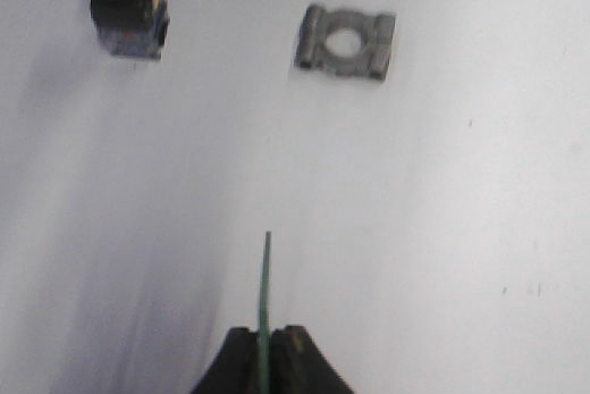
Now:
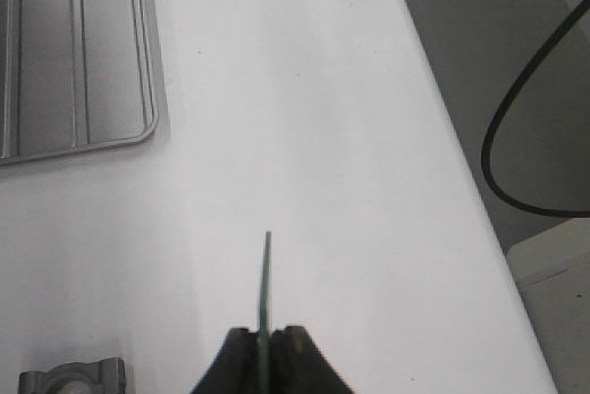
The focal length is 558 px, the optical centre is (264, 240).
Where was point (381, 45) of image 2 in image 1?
out of view
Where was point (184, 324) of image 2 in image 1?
[453, 13]
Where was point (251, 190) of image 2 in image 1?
out of view
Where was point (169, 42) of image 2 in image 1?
out of view
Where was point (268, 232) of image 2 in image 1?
out of view
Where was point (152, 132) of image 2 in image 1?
out of view
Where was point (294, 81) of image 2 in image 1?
out of view
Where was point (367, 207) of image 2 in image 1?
out of view
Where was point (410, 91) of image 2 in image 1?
out of view
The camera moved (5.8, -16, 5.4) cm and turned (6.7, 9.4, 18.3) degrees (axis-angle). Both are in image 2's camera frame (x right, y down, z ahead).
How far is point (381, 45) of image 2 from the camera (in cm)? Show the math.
Match in image 1: out of view, so can't triangulate
Depth by eye ≈ 37.7 cm
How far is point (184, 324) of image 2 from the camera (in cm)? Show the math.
Match in image 1: (453, 13)
Lens distortion: small
Corrected for the turn = (453, 13) rotated by (-6.7, -9.4, -18.3) degrees = (287, 61)
Disparity in y = 61 - 324 = -263 px
Pixels from centre = 61 - 240 = -179 px
Depth = (focal length × move down - pixels from centre × move ahead) / disparity = (558 × (-16) - (-179) × 5.4) / (-263) = (-8928 - (-966.6)) / (-263) = -7961.4 / (-263) = 30.3 cm
